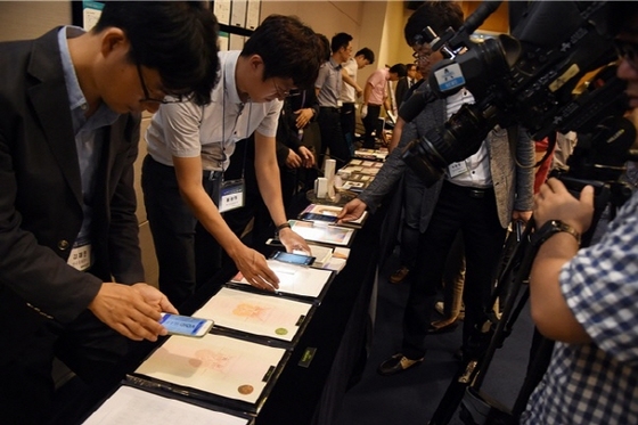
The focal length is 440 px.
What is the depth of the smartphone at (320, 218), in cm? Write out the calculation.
Edge pixels: (299, 215), (337, 219)
Physical size across the view ≈ 15.6 cm
Apparent size = √((337 - 299)² + (219 - 215)²) = 38 px
Depth = focal length · physical size / apparent size = 440 · 15.6 / 38 = 180.6 cm
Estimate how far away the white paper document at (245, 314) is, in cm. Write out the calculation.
Edge pixels: (206, 303), (303, 322)
Physical size across the view ≈ 24.2 cm
Apparent size = √((303 - 206)² + (322 - 303)²) = 99 px
Depth = focal length · physical size / apparent size = 440 · 24.2 / 99 = 107.6 cm
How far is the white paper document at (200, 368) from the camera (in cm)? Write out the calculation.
Edge pixels: (134, 372), (285, 351)
Physical size across the view ≈ 30.5 cm
Apparent size = √((285 - 134)² + (372 - 351)²) = 152 px
Depth = focal length · physical size / apparent size = 440 · 30.5 / 152 = 88.3 cm
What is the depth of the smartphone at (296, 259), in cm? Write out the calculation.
Edge pixels: (272, 256), (314, 261)
Physical size across the view ≈ 13.0 cm
Apparent size = √((314 - 272)² + (261 - 256)²) = 42 px
Depth = focal length · physical size / apparent size = 440 · 13.0 / 42 = 136.2 cm
